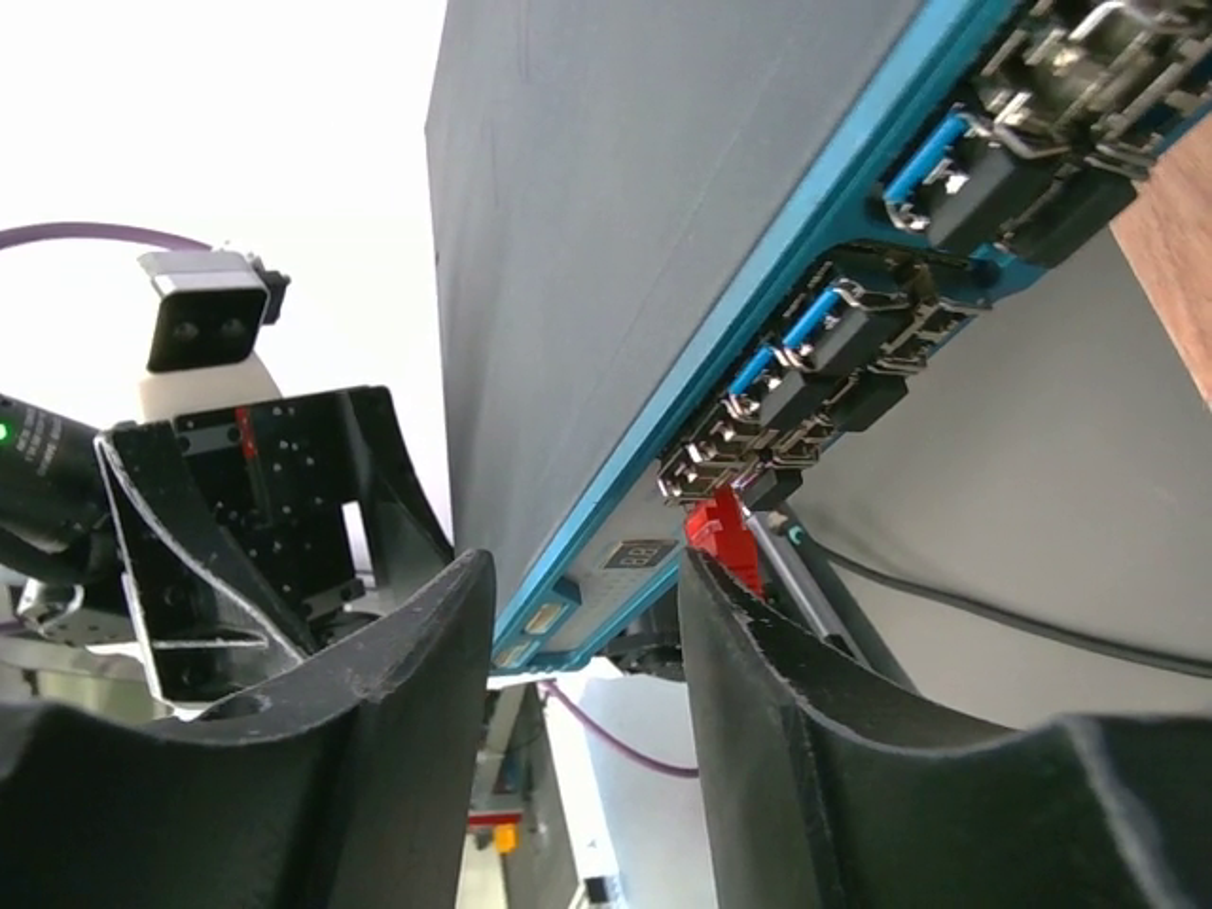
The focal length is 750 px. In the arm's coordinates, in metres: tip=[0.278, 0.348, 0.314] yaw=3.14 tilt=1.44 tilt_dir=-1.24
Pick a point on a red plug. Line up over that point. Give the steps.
Red plug: at (716, 525)
Where the gripper would land: (587, 561)
Error right in the picture: about 0.013 m
Error up in the picture: about 0.006 m
Picture right, in the arm's axes = (cos(yaw), sin(yaw)) = (cos(3.14), sin(3.14)) = (-1.000, 0.002)
Picture up, in the arm's axes = (-sin(yaw), cos(yaw)) = (-0.002, -1.000)
Move = error right * picture right + error up * picture up = 0.013 * (-1.000, 0.002) + 0.006 * (-0.002, -1.000) = (-0.013, -0.006) m
Goal = tip + move = (0.278, 0.348) + (-0.013, -0.006) = (0.265, 0.342) m
Distance to move = sqrt((-0.013)^2 + (-0.006)^2) = 0.014 m
Lined up already (within 0.02 m)? 0.014 < 0.02, so yes
